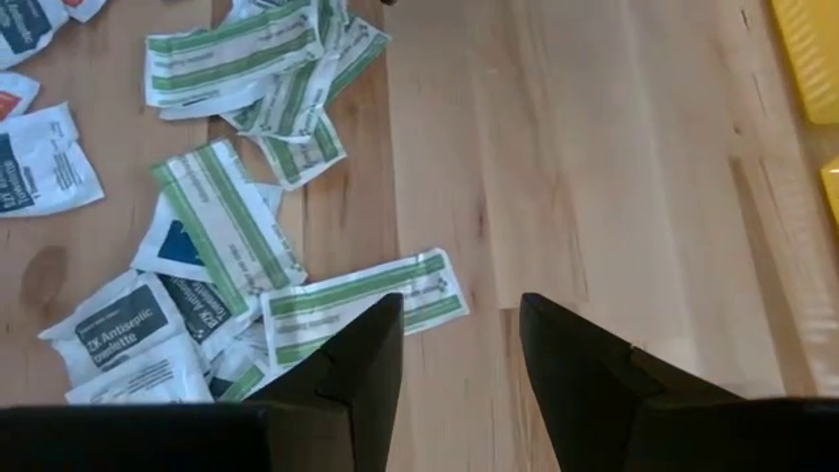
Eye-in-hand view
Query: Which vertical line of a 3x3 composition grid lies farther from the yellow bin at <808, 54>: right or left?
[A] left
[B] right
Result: A
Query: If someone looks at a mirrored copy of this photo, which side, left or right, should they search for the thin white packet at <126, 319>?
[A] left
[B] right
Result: B
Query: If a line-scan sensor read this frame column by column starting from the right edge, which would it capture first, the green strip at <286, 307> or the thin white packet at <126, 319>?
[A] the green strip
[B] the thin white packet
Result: A
